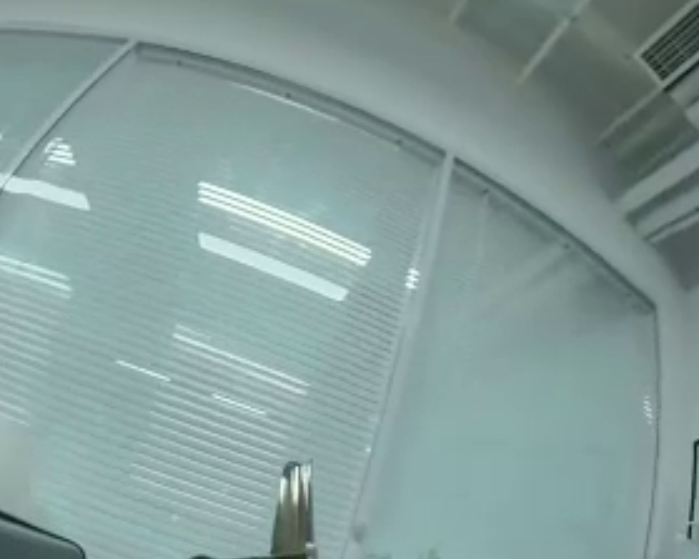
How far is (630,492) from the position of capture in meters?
0.97

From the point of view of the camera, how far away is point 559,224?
1.48 meters

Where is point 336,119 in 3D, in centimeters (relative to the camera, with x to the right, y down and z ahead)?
(-3.7, -55.8, 136.5)

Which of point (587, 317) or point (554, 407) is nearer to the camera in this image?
point (554, 407)

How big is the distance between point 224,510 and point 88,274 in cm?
61.6

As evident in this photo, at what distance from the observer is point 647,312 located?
4.891 ft

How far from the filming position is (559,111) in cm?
195.3

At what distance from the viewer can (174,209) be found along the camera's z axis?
3.117ft

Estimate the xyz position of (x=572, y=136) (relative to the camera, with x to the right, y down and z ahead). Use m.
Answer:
(1.154, -0.811, 1.964)

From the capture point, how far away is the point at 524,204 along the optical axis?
1469mm

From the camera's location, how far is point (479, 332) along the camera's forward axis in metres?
1.06

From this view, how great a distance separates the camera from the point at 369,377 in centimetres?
87.0

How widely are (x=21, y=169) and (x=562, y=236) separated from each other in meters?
1.80

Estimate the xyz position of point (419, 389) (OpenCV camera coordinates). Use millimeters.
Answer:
(175, 260, 893)

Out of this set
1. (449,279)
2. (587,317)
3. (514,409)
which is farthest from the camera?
(587,317)

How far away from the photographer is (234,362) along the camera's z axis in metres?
0.78

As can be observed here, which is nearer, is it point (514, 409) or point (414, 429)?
point (414, 429)

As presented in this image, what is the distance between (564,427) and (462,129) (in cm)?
118.8

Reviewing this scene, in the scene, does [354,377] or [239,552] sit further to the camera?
[354,377]

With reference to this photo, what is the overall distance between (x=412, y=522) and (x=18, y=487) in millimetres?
763

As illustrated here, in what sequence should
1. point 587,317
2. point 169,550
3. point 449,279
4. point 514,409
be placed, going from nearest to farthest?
point 169,550 → point 514,409 → point 449,279 → point 587,317

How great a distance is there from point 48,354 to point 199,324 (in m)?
0.34

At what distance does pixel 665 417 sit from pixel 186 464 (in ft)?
5.34
